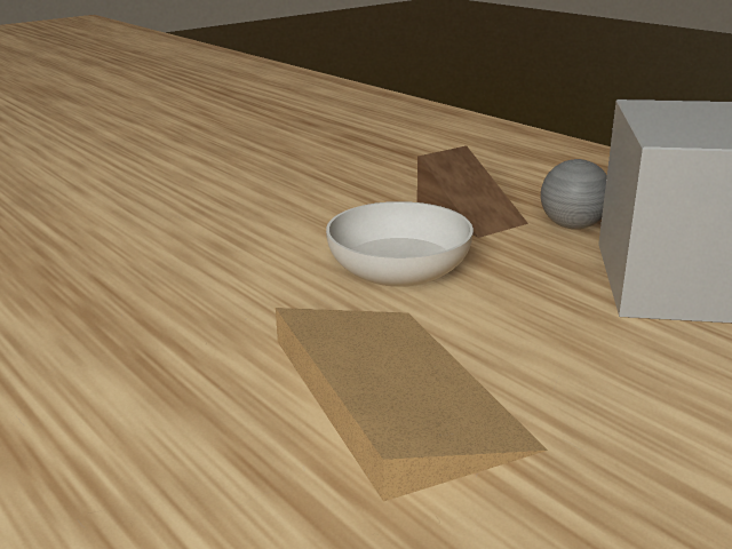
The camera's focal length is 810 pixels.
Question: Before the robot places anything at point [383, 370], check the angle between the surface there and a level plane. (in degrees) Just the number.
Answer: 15

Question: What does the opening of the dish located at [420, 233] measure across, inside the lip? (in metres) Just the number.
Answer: 0.077

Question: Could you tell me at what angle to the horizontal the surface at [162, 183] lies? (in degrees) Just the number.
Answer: 0

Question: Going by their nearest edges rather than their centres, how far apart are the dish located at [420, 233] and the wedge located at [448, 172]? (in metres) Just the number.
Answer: 0.028

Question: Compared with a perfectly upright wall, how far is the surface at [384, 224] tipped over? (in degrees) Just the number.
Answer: 31

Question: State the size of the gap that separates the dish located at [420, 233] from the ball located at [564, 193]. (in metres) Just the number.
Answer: 0.062

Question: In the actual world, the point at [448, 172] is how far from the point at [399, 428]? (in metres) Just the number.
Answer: 0.260

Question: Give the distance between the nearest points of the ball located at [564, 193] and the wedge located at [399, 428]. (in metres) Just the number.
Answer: 0.134

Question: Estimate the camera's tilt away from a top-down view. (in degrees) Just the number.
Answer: 64

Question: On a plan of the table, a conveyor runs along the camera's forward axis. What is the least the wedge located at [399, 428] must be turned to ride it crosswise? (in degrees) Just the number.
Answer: 67

